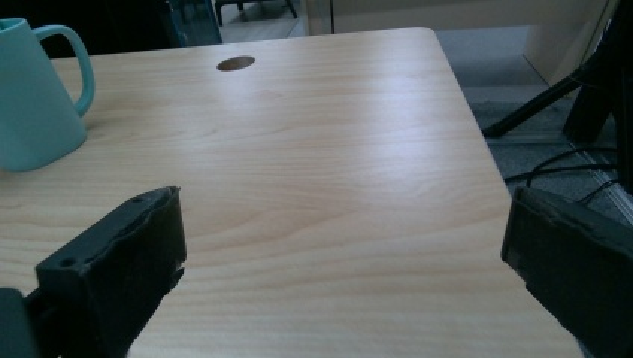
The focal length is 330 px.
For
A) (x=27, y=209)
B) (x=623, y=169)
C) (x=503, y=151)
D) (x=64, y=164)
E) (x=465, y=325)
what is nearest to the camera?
(x=465, y=325)

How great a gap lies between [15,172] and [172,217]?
29.3cm

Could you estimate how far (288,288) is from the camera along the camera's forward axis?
15.9 centimetres

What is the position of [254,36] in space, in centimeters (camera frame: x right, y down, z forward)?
(-54.7, -126.8, 288.4)

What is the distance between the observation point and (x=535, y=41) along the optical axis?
5.427 feet

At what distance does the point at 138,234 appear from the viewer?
0.222 ft

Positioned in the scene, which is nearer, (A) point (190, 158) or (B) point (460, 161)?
(B) point (460, 161)

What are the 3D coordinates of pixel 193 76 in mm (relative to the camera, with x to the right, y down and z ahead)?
(-151, -126, 399)

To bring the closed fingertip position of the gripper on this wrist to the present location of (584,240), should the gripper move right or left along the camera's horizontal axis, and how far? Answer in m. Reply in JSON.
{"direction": "right", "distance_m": 0.043}

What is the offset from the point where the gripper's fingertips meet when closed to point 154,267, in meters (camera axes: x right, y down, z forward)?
(-0.046, 0.014, -0.039)

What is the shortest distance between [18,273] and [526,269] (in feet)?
0.82

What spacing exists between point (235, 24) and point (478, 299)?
3661 mm

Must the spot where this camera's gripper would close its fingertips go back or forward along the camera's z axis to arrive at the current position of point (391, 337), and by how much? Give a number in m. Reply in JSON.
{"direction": "forward", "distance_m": 0.023}

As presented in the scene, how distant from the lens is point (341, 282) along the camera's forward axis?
15.8 centimetres

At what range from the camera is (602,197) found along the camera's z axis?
0.97m

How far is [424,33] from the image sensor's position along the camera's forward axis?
16.47 inches

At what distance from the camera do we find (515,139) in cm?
123.3

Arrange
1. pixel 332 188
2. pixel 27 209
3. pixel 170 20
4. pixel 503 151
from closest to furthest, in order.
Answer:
pixel 332 188 < pixel 27 209 < pixel 503 151 < pixel 170 20

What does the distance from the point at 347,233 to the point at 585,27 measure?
63.91 inches

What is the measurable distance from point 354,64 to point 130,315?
347 mm

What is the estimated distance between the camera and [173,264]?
0.270ft

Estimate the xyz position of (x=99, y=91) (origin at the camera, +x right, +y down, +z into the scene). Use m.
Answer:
(-0.268, -0.108, 0.399)

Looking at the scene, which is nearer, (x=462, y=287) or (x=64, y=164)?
(x=462, y=287)

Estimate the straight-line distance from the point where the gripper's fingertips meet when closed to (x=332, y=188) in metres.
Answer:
0.10

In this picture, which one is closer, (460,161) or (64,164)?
(460,161)

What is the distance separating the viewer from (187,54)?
468mm

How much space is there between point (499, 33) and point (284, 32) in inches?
67.21
